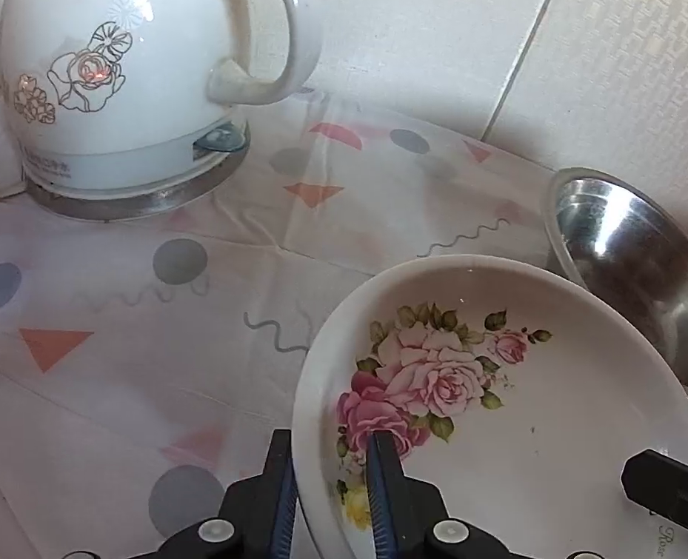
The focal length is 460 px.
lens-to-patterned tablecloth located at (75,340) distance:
179 millimeters
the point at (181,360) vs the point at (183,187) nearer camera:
The point at (181,360)
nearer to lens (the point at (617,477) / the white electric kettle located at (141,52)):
The point at (617,477)
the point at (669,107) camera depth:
306 millimeters
